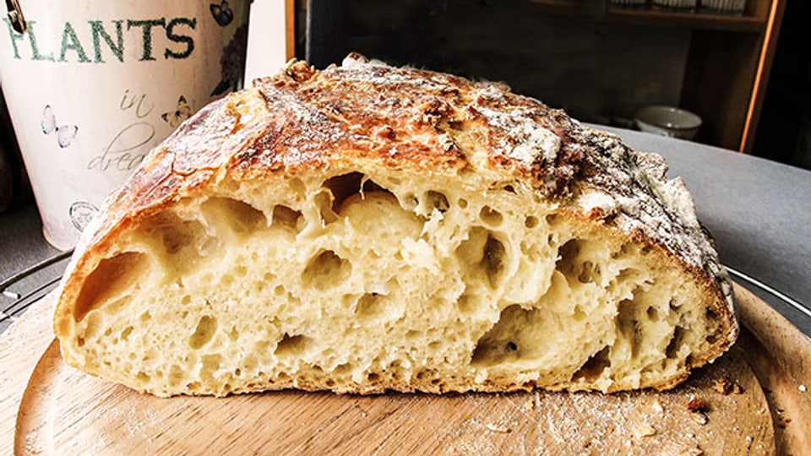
Operator: Compute the depth of the loaf of bread located at (394, 247) in camera coordinates. [meters] Number only.
Robot: 0.366
Operator: I want to know how far the point at (733, 377) is from the camera. [meters] Number only.
Robot: 0.396
Operator: How much distance separates the camera from the point at (177, 208), in meters? Number only.
Robot: 0.352
Operator: Depth to the point at (413, 165), please. [meters] Number only.
Robot: 0.350
Operator: Distance of the point at (548, 342) from the lens, in meters? Number only.
Robot: 0.389
